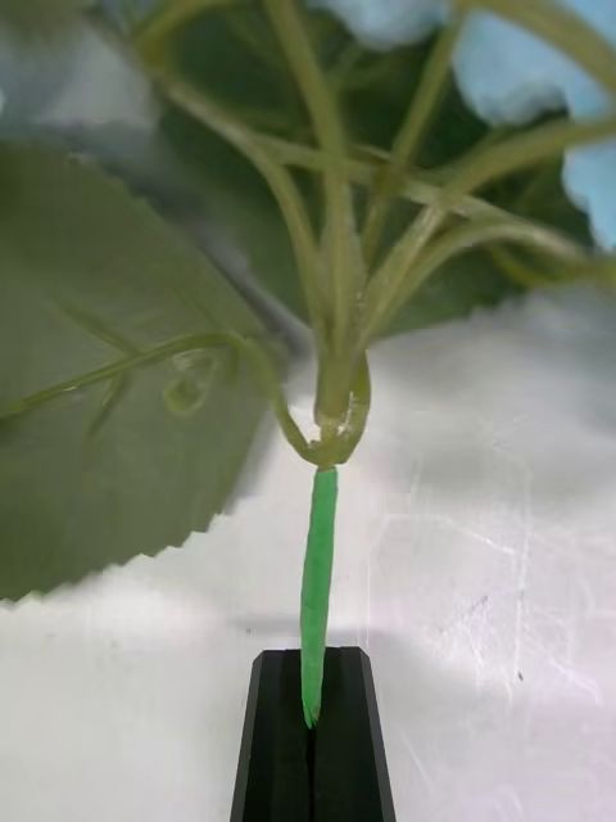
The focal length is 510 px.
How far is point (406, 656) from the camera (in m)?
0.108
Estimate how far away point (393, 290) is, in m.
0.086
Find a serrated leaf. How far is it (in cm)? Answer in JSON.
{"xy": [77, 270], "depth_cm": 9.7}
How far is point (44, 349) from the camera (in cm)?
10.1
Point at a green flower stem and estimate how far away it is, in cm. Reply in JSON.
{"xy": [320, 552], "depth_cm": 10.2}
